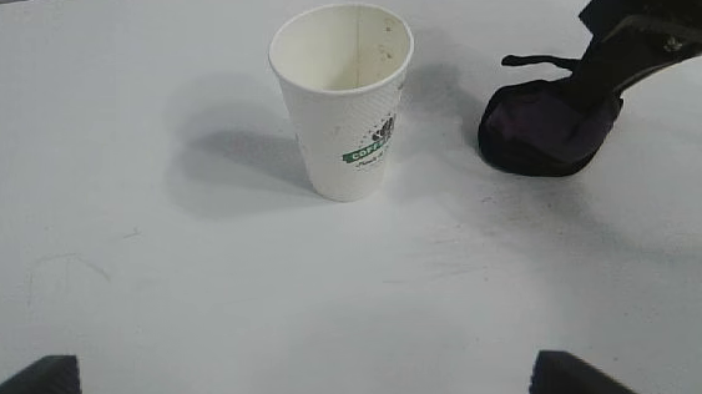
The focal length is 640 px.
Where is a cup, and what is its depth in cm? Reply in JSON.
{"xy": [341, 57], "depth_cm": 46.8}
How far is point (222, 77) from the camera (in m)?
0.58
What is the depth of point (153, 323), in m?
0.43
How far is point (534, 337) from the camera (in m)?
0.40
